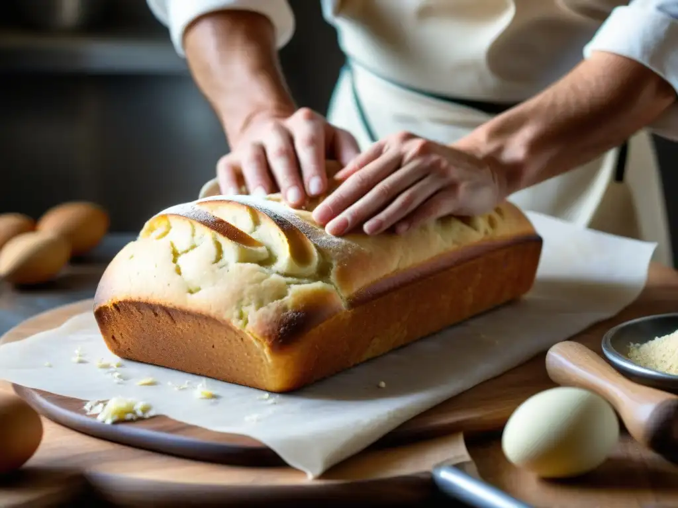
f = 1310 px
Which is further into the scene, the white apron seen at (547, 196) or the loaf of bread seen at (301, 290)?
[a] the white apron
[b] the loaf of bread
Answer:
a
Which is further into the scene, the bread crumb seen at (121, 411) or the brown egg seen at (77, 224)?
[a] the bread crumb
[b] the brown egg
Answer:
b
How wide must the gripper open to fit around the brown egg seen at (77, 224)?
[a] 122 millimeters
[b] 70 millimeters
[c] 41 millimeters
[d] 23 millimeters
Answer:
c
